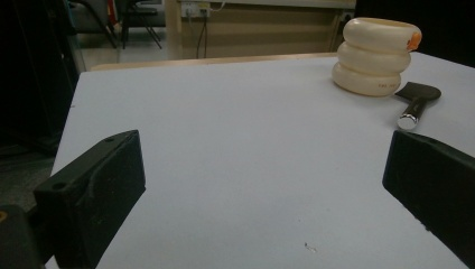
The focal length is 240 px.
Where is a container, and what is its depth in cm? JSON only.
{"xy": [376, 57], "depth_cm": 33.9}
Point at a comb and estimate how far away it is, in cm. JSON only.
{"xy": [416, 100], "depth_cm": 33.7}
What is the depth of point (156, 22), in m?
3.019
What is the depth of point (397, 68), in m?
0.343
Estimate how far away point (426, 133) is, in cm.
28.8
